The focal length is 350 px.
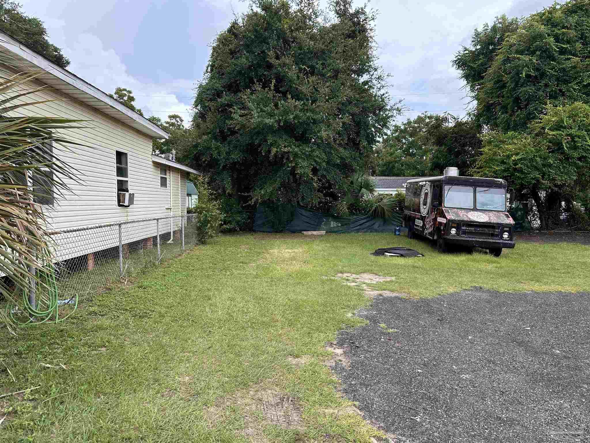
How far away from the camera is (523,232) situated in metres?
16.3

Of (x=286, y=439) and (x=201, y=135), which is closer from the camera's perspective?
(x=286, y=439)

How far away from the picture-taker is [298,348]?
11.9 ft

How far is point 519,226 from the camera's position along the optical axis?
16.6 m

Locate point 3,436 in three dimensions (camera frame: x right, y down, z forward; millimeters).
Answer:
(-1809, 1334, 2141)

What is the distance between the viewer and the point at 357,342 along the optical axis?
12.7 feet

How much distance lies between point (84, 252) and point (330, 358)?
5.57 meters

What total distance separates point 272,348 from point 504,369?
7.42ft

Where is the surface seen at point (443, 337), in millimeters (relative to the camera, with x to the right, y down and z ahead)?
(1761, 1378, 4102)

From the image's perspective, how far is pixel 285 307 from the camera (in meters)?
4.98

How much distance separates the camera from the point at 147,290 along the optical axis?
5535 mm

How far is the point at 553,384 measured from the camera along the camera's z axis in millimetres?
3023

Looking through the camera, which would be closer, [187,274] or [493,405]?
[493,405]

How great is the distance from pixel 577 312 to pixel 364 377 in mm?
4059

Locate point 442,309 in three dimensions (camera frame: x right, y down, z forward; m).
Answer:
(2.23, 1.32, 5.21)

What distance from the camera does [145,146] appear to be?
10.4 meters

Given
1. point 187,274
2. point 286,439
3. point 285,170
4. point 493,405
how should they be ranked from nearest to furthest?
1. point 286,439
2. point 493,405
3. point 187,274
4. point 285,170

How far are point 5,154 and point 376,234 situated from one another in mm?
14339

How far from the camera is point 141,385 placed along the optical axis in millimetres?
2801

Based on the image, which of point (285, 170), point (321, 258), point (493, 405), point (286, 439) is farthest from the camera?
point (285, 170)

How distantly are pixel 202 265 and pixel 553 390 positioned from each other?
661cm

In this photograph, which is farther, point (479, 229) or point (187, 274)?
point (479, 229)

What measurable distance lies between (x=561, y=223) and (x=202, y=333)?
62.7ft
